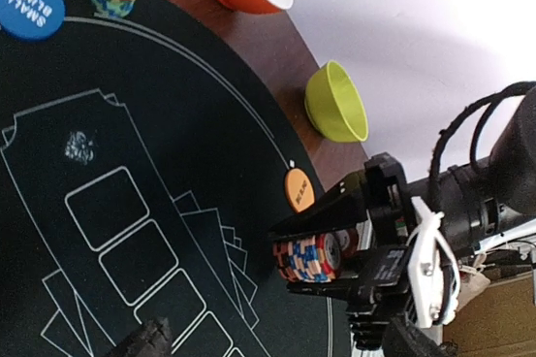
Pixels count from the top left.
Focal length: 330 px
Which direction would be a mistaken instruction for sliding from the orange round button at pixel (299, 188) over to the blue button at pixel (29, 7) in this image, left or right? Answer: right
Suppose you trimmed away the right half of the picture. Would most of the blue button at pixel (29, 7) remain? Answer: yes
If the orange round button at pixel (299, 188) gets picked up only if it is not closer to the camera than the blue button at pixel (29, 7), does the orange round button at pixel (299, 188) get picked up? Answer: yes
